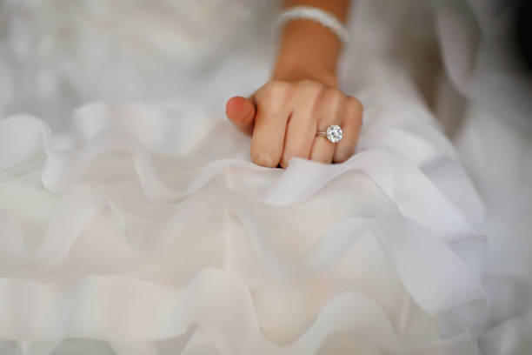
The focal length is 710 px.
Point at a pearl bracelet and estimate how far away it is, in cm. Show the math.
Position in the image: (315, 17)
Endpoints: (285, 10), (347, 30)
Size in pixels = √((347 - 285)² + (30 - 10)²) = 65 px
True size ≈ 6.0 cm
Distance = focal length · true size / size in pixels = 710 · 6.0 / 65 = 65.5 cm
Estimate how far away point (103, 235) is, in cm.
47.1
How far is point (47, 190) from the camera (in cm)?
49.5
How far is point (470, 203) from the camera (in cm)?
53.4
